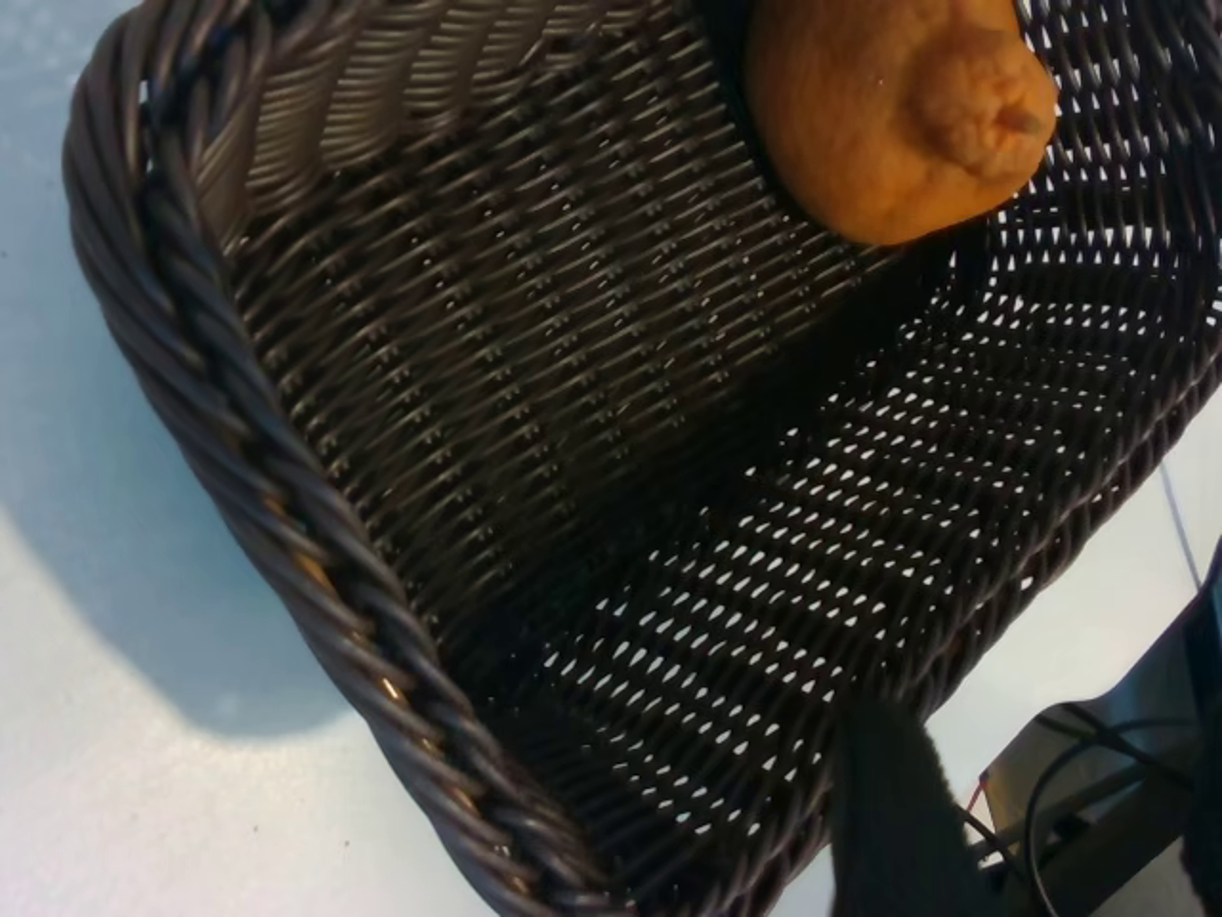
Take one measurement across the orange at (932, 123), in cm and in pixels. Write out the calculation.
Real size: about 6.9 cm
Opposite edges: (757, 123), (1054, 123)
Size in the image = 1054 - 757 = 297 px
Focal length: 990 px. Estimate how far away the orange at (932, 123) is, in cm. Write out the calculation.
Depth = focal length * real size / size in the image = 990 * 6.9 / 297 = 23.0 cm
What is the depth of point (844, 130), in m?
0.235
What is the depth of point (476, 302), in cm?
23.0
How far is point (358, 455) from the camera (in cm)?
22.0
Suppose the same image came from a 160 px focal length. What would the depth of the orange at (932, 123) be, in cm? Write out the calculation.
Depth = focal length * real size / size in the image = 160 * 6.9 / 297 = 3.7 cm
